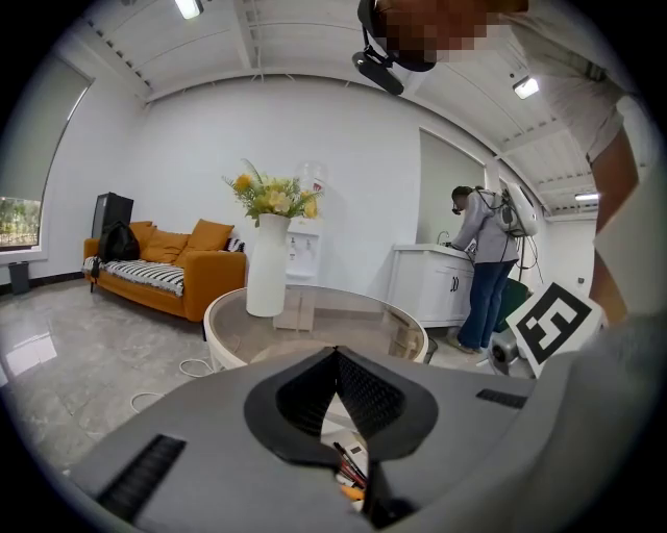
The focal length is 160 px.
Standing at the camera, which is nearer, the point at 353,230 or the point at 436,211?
the point at 353,230

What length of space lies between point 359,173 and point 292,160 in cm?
65.8

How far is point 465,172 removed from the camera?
5.512 ft

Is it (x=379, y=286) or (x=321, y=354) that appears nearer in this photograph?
(x=321, y=354)

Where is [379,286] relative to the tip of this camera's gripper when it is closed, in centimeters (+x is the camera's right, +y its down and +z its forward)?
(46.1, 15.4, 143.6)

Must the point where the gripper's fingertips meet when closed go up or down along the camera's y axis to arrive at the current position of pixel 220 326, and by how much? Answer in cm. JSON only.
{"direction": "down", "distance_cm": 6.8}

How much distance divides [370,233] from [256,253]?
4.224 ft

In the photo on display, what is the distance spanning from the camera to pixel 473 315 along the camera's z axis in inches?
38.65

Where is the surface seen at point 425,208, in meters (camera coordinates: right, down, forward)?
(1.067, -0.671, 1.606)

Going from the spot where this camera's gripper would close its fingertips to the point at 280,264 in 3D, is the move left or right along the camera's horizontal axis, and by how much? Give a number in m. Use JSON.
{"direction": "left", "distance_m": 0.132}

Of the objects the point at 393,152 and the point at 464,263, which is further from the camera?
the point at 393,152

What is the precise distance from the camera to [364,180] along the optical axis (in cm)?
141.6

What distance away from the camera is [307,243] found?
1.101 metres

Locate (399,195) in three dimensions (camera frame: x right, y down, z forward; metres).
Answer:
(0.687, -0.743, 1.478)

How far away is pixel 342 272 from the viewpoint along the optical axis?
1.476 metres

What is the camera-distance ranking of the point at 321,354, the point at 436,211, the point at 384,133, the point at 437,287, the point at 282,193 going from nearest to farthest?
the point at 321,354, the point at 282,193, the point at 437,287, the point at 384,133, the point at 436,211

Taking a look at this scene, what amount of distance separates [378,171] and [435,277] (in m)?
1.158

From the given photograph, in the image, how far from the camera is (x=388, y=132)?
1397 millimetres

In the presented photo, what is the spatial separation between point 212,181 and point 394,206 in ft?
6.124

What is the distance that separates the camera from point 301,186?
1.100 meters

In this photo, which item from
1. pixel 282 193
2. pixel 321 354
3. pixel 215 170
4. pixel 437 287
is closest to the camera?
pixel 321 354

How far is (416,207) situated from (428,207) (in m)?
0.249

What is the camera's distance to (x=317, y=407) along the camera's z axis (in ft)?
0.244

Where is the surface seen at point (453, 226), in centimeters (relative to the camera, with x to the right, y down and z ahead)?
(153.9, -51.4, 169.1)

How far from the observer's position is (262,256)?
1.099ft

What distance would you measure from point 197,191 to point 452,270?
248.4cm

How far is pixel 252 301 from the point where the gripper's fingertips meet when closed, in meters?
0.302
